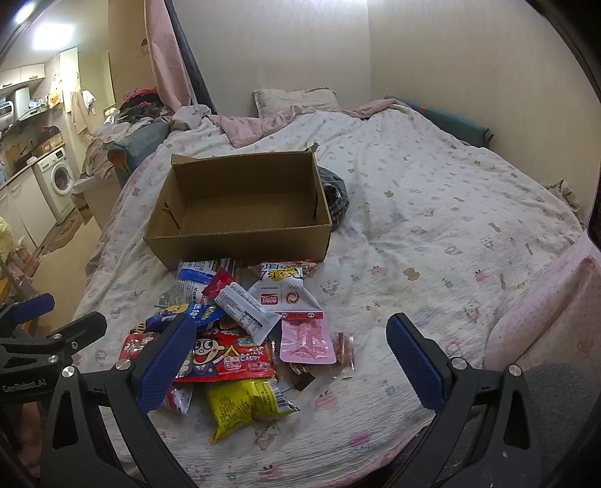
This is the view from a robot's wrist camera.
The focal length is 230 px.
Along the optical axis, the pink packet near (306, 342) is offset behind the yellow packet near (244, 405) by 74 millimeters.
Along the optical axis, the point at (351, 131) is offset behind the box near (240, 207) by 453 millimeters.
Along the optical axis, the white patterned quilt near (432, 233) is offset behind the point at (369, 330) by 92 millimeters.
Along the optical axis, the point at (254, 71) is offset behind the point at (204, 122) by 465 millimeters.
